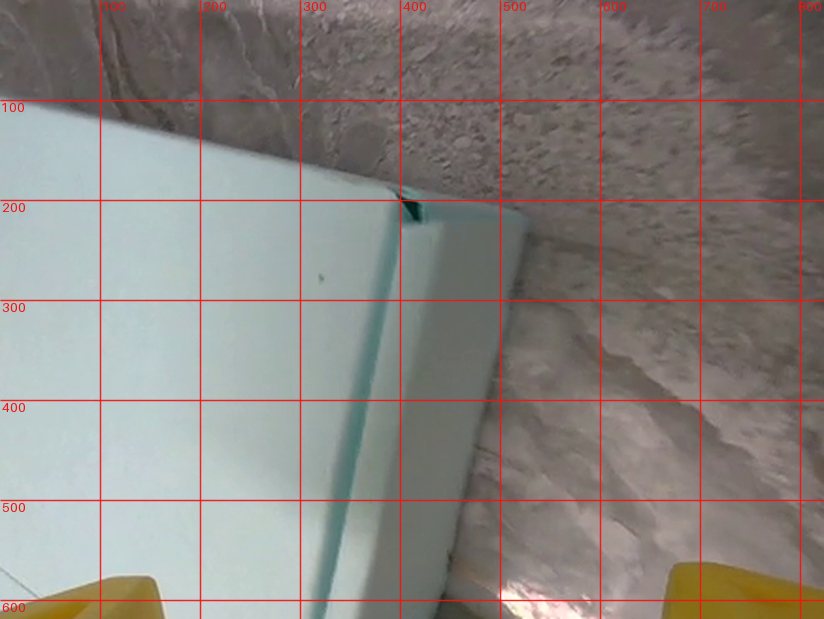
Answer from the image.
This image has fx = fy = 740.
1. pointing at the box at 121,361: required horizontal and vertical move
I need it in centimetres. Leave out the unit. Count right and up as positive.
-5.4, 0.7
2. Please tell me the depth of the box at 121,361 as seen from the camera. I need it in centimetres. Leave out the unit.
13.7
